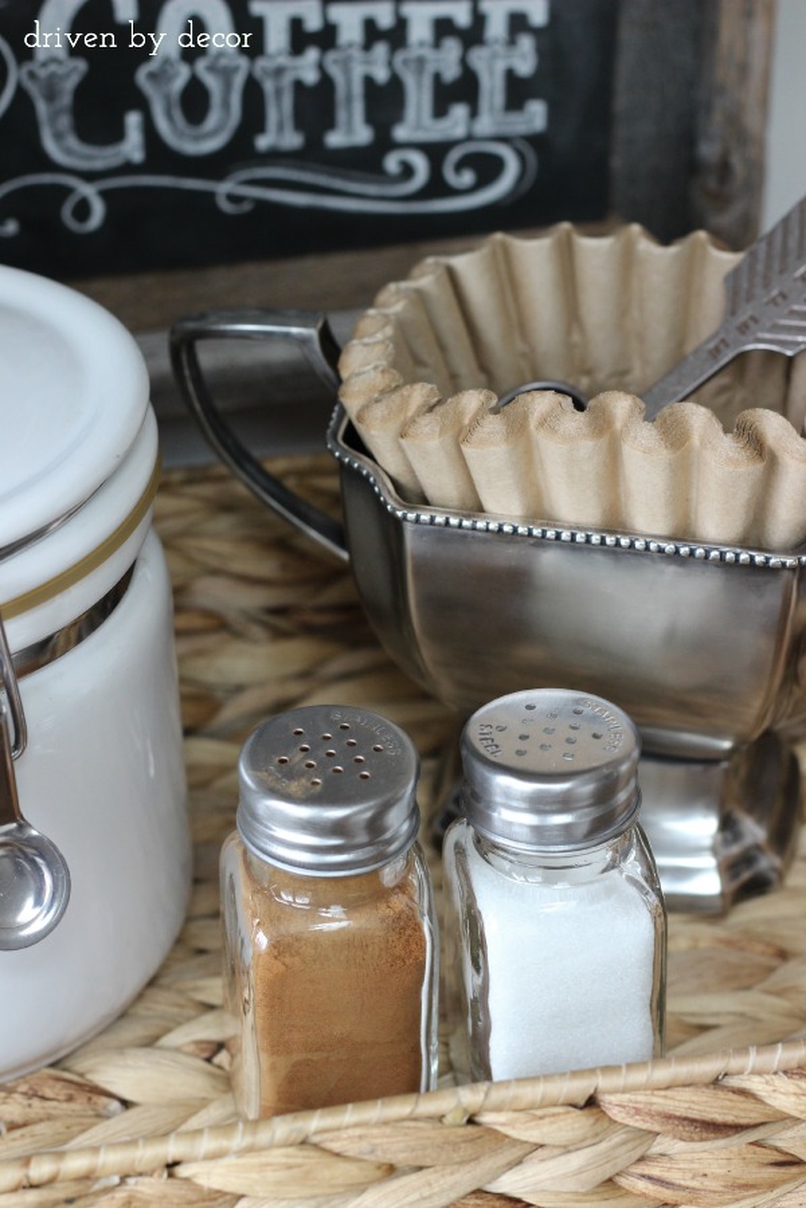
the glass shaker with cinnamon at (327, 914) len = 9.3 cm
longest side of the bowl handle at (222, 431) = 8.0 cm
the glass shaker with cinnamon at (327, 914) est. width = 4.8 cm
